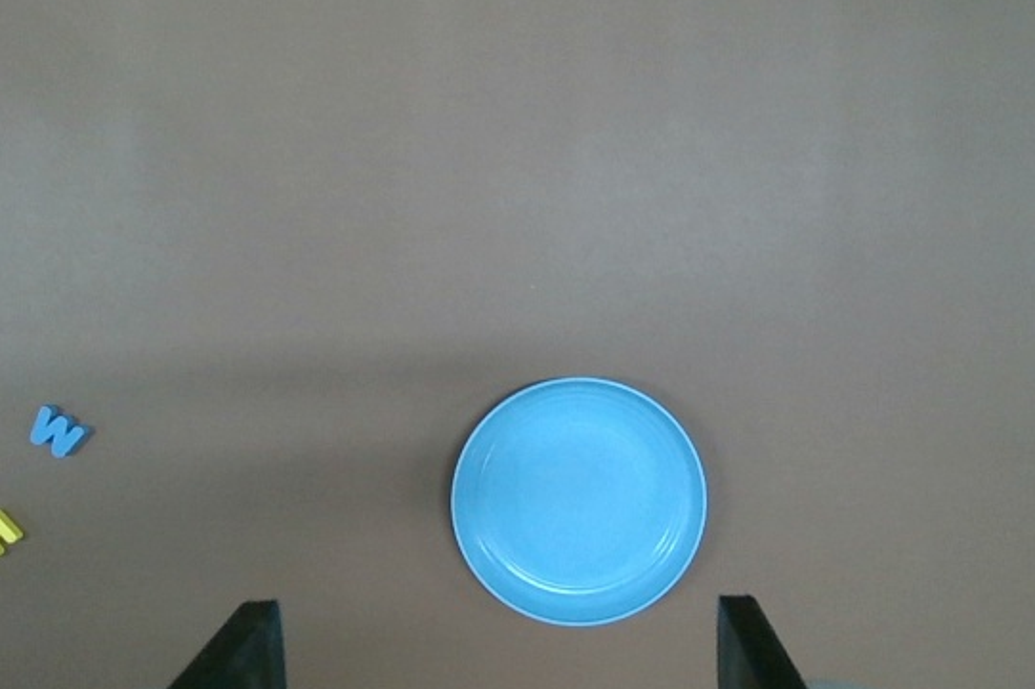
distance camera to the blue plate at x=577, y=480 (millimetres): 581
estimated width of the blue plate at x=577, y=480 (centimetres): 19
